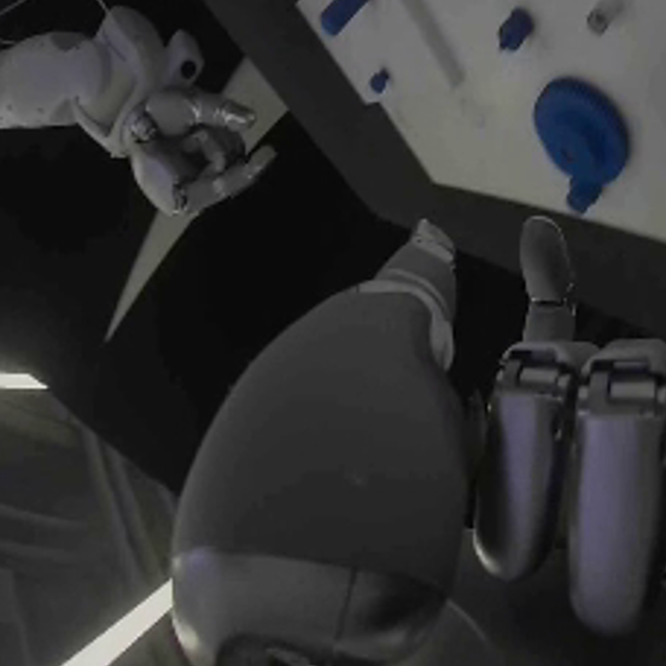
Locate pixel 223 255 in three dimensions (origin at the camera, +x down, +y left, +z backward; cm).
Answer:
(-20.9, 38.9, -139.9)

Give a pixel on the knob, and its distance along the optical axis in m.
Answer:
[579,135], 0.172 m

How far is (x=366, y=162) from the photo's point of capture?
59.9 centimetres

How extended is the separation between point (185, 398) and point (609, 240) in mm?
1419

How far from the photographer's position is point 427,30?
0.745 ft

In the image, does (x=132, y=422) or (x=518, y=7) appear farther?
(x=132, y=422)

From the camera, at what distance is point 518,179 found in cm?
29.6

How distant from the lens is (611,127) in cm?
15.6

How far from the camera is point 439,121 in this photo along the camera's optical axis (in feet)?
1.071

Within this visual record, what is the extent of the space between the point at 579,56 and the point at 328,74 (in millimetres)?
355

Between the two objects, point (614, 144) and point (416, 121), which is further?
point (416, 121)

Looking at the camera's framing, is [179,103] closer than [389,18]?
No

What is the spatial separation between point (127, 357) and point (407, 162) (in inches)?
51.42

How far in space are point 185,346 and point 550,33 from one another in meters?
1.438

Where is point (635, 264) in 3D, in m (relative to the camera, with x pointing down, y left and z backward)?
(-0.042, -0.229, -0.242)

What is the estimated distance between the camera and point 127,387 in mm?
1428

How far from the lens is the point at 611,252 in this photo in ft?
0.851

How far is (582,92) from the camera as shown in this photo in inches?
6.35
